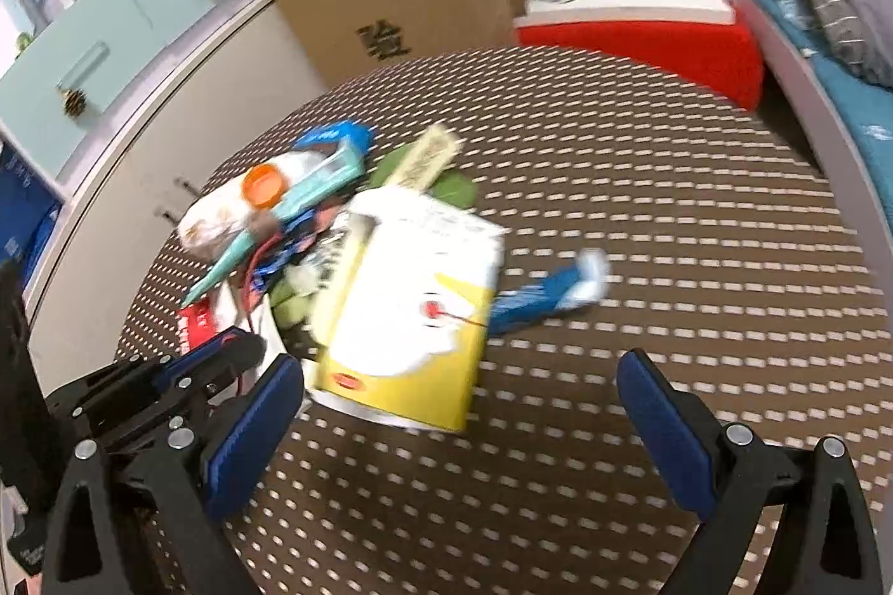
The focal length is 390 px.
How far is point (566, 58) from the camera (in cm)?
28.0
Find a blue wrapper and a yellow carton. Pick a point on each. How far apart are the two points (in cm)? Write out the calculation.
Blue wrapper: pixel (547, 290), depth ≈ 15.3 cm
Yellow carton: pixel (413, 311), depth ≈ 14.7 cm
Offset across the image ≈ 5.3 cm
Depth offset = 15.3 − 14.7 = 0.6 cm
Total distance = √(offset across the image² + depth offset²) = √(5.3² + 0.6²) = 5.3 cm
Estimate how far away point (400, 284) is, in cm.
15.0
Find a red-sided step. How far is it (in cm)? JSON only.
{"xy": [641, 43], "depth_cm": 95.8}
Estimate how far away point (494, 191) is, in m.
0.221
